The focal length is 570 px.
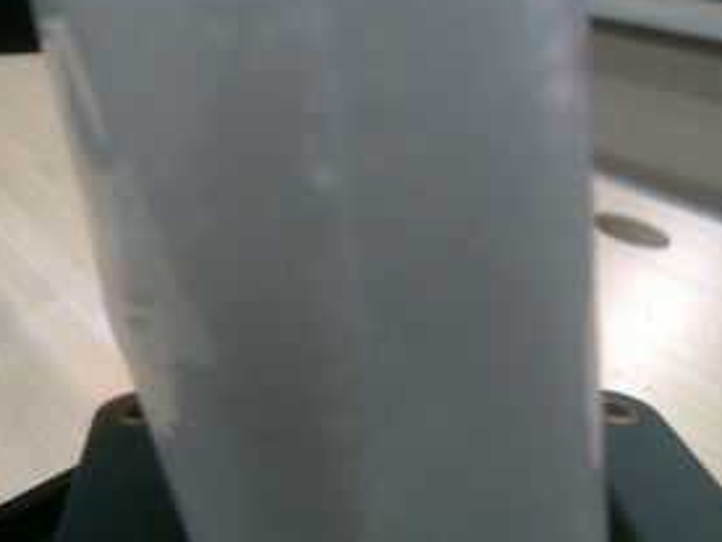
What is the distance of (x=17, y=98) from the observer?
1.392ft

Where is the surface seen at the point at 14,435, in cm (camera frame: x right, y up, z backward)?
(-10.9, -5.2, -16.5)

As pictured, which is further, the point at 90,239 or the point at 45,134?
the point at 45,134

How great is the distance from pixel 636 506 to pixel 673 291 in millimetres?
297

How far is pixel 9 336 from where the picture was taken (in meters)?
0.201

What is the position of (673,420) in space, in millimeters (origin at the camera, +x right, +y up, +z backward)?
(121, -58, -237)

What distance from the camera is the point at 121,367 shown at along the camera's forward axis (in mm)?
199

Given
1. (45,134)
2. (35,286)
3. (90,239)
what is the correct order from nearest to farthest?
(35,286)
(90,239)
(45,134)

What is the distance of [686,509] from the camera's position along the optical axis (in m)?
0.068

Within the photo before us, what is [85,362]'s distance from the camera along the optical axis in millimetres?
198

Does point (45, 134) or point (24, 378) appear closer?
point (24, 378)

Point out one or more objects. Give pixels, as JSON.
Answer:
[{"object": "pouch", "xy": [325, 268]}]

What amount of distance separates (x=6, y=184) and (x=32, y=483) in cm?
21.6

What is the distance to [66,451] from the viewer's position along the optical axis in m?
0.165

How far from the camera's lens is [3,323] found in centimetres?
20.7

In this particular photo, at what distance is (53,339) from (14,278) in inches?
1.89

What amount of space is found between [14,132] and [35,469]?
298 mm

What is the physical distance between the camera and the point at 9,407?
0.570ft
